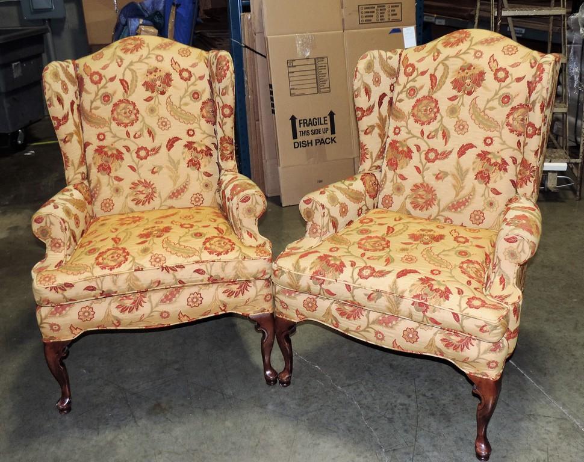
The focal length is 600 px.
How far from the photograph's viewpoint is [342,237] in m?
1.86

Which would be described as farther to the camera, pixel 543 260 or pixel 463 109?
pixel 543 260

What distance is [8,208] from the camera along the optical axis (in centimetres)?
352

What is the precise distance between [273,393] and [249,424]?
158 millimetres

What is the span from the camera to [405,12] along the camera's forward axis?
3301 millimetres

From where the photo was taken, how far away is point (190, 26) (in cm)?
358

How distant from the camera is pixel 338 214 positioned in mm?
1925

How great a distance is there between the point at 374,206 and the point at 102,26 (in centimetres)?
424

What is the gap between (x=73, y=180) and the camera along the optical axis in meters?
2.10

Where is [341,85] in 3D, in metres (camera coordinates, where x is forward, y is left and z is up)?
(3.28, -0.27, 0.80)

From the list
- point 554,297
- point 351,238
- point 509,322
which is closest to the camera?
point 509,322

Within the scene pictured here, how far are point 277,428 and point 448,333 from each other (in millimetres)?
577

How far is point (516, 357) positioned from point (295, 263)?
34.2 inches

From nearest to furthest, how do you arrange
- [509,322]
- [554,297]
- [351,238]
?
[509,322]
[351,238]
[554,297]

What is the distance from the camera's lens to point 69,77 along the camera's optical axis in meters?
2.06

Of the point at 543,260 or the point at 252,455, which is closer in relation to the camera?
the point at 252,455

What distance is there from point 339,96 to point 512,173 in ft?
5.25

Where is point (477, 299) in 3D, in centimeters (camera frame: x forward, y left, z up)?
(152, -47, -18)

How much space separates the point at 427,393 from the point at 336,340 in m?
0.41

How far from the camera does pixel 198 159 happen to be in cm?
217

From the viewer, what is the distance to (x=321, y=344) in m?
2.15

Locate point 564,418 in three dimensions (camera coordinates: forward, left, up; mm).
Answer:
(1729, -790, -545)

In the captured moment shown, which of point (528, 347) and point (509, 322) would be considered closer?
point (509, 322)
